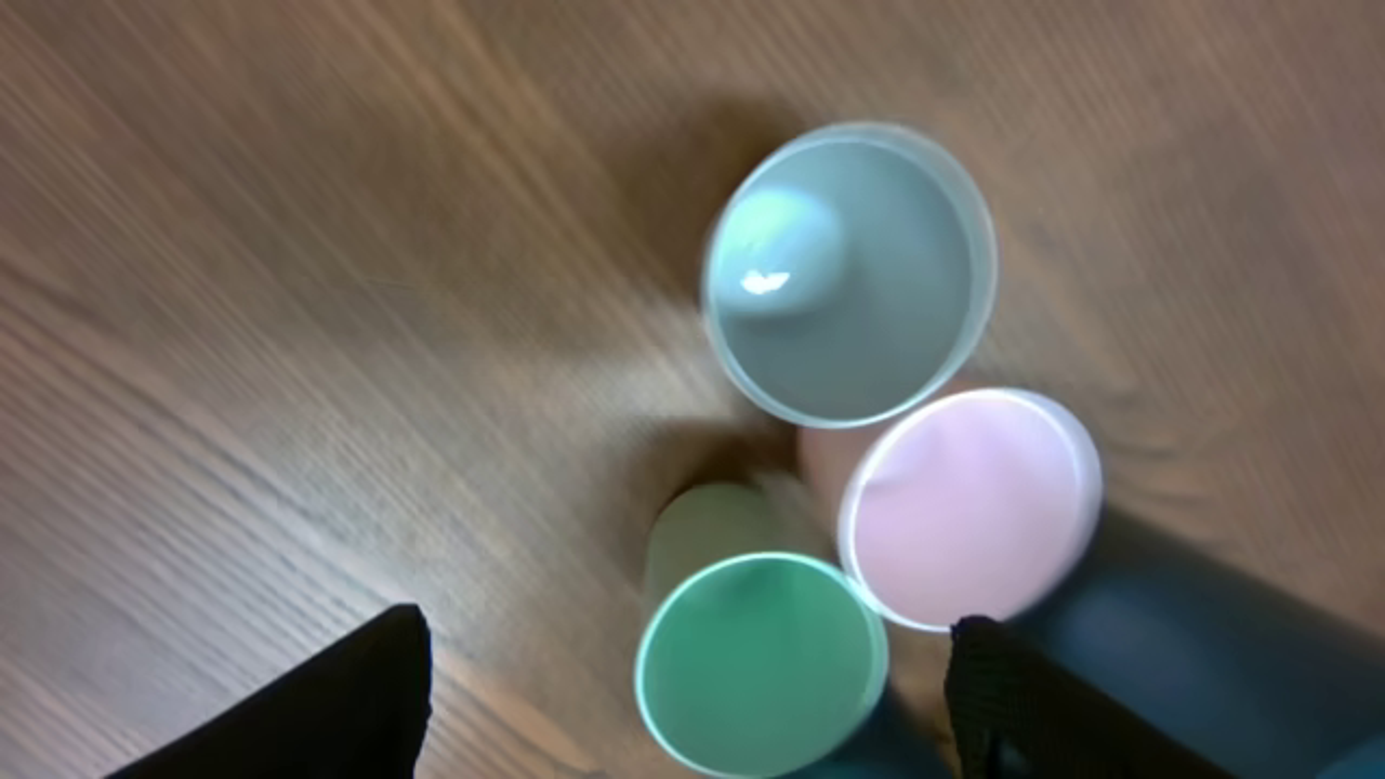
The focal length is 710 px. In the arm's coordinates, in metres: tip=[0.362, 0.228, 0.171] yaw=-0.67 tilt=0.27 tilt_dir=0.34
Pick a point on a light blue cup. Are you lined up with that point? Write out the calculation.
Light blue cup: pixel (849, 271)
Going straight down, the gripper lands at: (626, 372)
Error right in the picture ≈ 0.081 m
Error up in the picture ≈ 0.040 m
Picture right, in the arm's axes = (cos(yaw), sin(yaw)) = (cos(-0.67), sin(-0.67)) = (0.784, -0.621)
Picture up, in the arm's axes = (-sin(yaw), cos(yaw)) = (0.621, 0.784)
Move = error right · picture right + error up · picture up = 0.081 · (0.784, -0.621) + 0.040 · (0.621, 0.784) = (0.088, -0.019) m
Target = tip + move = (0.362, 0.228) + (0.088, -0.019) = (0.450, 0.209) m
Length of the move = √(0.088² + (-0.019)²) = 0.090 m
Lined up (within 0.02 m)? 0.090 ≥ 0.02, so no
